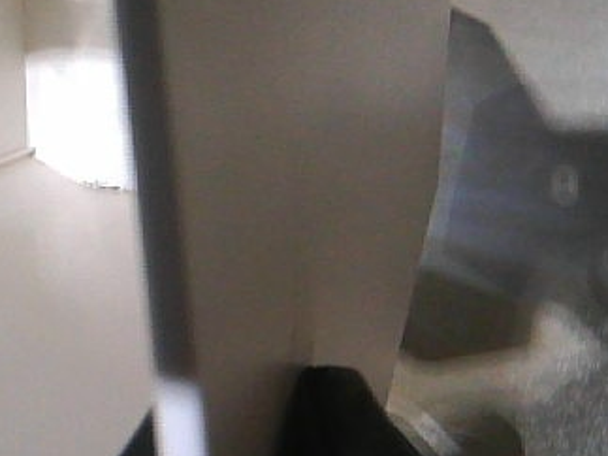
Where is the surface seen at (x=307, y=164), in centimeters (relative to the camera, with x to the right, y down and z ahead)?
(0.0, -0.8, 11.1)

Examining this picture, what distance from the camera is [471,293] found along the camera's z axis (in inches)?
28.03

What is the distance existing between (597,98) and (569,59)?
3.5cm

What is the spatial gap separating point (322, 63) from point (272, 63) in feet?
0.074

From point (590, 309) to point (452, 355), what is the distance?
4.08 inches

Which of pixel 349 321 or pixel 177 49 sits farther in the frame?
pixel 349 321

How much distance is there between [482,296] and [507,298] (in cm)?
1.9

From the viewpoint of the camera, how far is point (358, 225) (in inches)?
6.12

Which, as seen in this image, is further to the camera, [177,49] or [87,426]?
[87,426]

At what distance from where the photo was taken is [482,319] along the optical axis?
0.710m

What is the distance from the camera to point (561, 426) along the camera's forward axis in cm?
69.8

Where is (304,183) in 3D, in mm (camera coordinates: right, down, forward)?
(0, -5, 111)

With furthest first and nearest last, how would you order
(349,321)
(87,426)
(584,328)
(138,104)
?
(584,328) > (87,426) > (349,321) > (138,104)

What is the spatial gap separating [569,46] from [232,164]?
0.645 m

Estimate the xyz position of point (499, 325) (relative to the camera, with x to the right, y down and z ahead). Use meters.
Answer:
(0.145, 0.071, 0.702)

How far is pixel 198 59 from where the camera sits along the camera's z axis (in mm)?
75

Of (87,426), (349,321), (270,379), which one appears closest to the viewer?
(270,379)

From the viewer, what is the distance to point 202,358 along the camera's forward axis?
8.2 cm

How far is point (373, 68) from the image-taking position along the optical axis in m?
0.158

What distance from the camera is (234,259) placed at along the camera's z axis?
8.7 centimetres

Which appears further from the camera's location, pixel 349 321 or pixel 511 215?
pixel 511 215

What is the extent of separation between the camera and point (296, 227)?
10.8 centimetres
